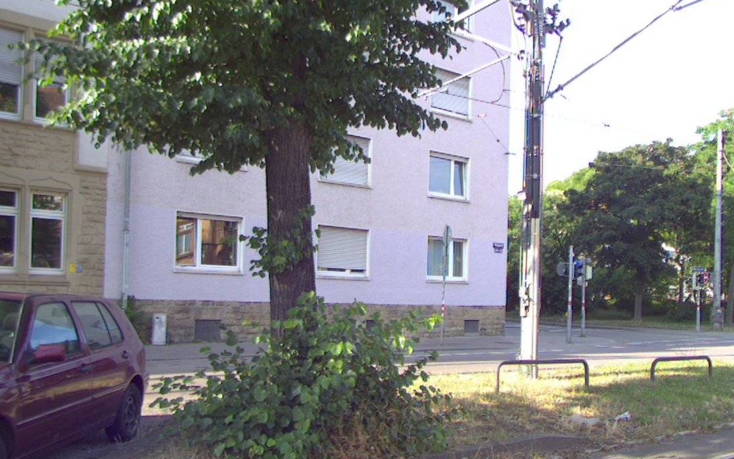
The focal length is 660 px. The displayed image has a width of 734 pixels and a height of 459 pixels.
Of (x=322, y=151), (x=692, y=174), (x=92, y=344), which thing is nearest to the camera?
(x=92, y=344)

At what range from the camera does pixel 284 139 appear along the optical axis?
570cm

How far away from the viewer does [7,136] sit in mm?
15432

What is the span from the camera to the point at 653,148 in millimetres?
41701

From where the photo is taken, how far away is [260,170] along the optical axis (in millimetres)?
5734

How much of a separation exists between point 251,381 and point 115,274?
13104mm

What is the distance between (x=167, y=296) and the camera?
17510mm

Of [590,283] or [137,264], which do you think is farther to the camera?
[590,283]

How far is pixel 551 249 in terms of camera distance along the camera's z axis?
168ft

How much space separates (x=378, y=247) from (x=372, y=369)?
16273mm

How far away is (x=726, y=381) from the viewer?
10495mm

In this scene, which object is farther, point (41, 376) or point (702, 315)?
point (702, 315)

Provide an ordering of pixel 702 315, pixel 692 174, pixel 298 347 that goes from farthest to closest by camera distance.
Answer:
pixel 702 315, pixel 692 174, pixel 298 347

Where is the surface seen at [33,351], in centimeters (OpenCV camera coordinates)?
(-240, 84, 462)

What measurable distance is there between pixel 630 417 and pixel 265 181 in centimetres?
497

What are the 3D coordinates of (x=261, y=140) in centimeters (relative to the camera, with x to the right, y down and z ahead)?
(-91, -73, 572)

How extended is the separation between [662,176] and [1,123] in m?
37.9

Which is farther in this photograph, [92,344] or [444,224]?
[444,224]

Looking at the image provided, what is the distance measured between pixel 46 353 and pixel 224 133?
6.58ft

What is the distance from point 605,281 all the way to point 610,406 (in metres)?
48.3

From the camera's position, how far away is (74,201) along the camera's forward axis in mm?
16264

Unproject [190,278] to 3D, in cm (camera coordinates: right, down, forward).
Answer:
(-485, 128, 1797)

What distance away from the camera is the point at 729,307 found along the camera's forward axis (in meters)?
42.6
